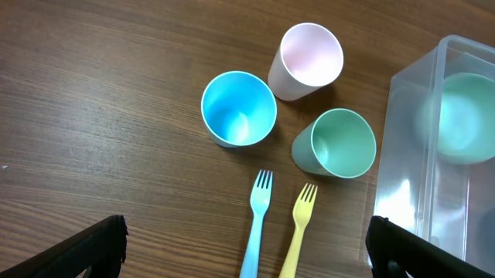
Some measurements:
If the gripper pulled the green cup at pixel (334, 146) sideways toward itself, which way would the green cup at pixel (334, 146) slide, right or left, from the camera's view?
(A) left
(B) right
(A) left
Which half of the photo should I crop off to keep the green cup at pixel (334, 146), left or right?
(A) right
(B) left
(B) left
